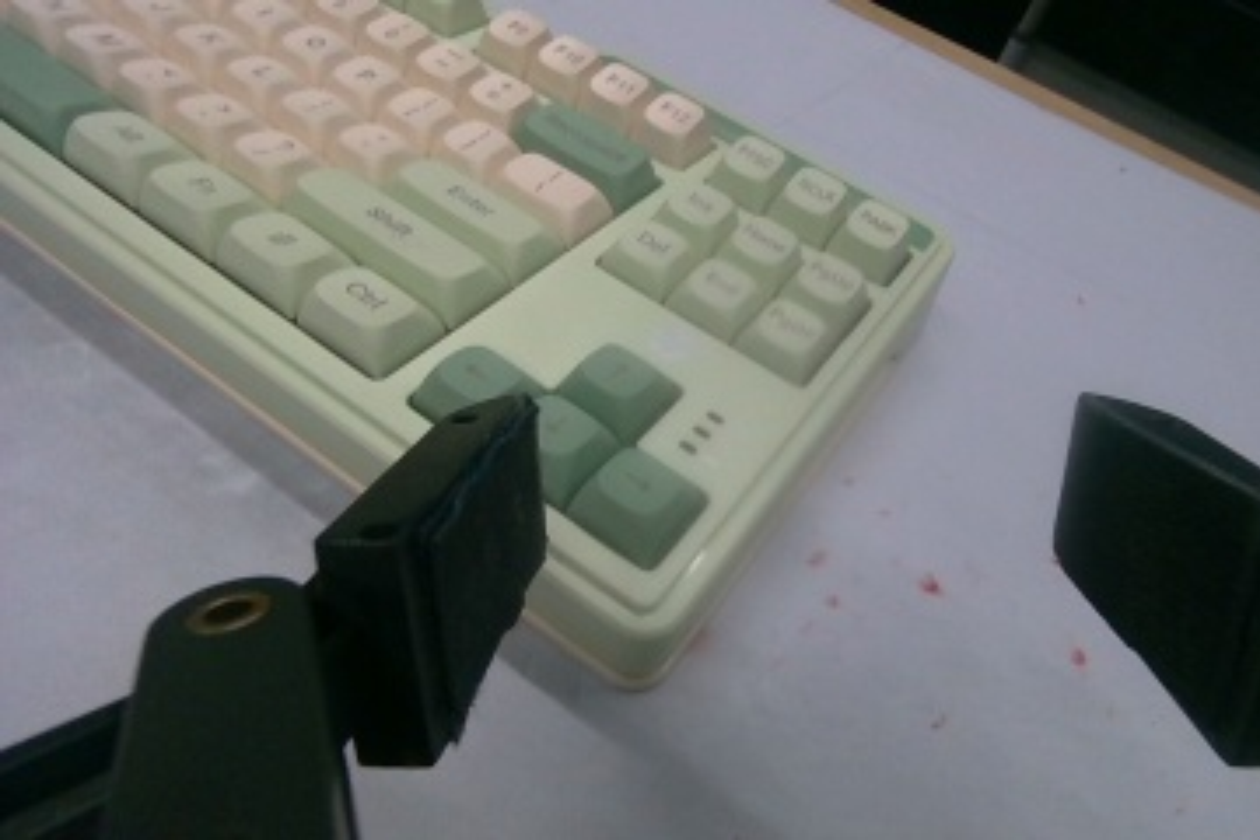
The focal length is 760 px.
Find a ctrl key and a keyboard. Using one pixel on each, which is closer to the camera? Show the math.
Ctrl key: pixel (362, 316), depth: about 14.6 cm
Keyboard: pixel (425, 218), depth: about 17.2 cm
Comparison: 14.6 < 17.2
Closer: ctrl key
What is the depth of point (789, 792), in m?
0.138
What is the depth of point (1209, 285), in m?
0.315
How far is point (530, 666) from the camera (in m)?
0.140
